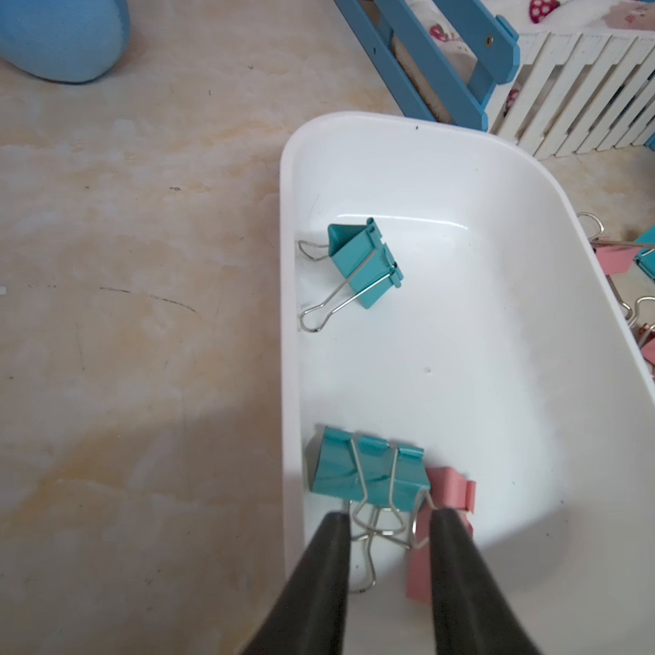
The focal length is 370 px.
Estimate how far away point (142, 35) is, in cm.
28.7
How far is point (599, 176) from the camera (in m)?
0.364
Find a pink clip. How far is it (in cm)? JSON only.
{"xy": [450, 493], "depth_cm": 16.6}
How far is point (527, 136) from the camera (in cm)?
31.5
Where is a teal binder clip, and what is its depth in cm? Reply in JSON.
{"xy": [361, 263], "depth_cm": 19.2}
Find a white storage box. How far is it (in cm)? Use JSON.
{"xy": [510, 369], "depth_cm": 22.7}
